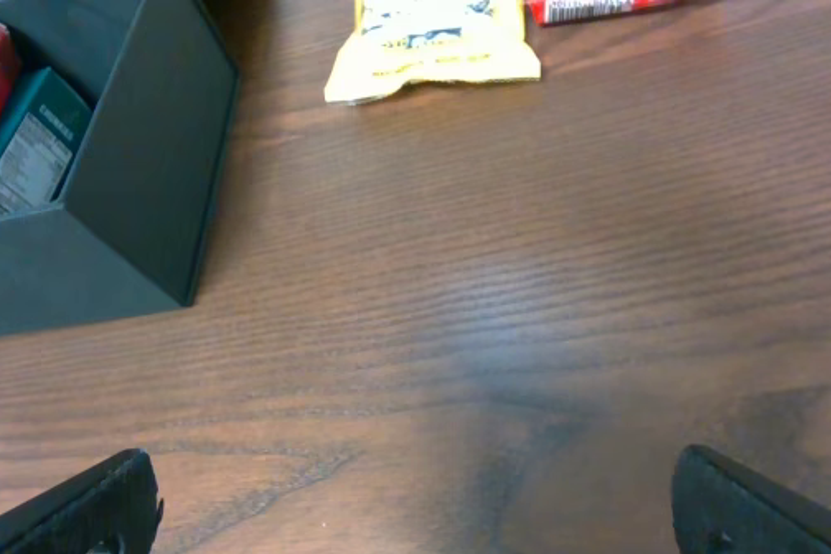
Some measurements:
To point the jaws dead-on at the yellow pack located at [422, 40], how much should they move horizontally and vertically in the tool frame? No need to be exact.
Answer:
It's 1 centimeter to the right and 8 centimeters up.
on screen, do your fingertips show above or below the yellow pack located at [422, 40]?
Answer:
In the picture, the fingertips are below the yellow pack located at [422, 40].
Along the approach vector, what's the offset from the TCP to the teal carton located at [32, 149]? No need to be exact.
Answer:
That'd be 24 centimeters.
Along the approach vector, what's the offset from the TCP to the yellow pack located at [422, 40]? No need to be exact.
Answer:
That'd be 23 centimeters.
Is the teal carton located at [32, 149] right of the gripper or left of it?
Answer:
I'm going with left.
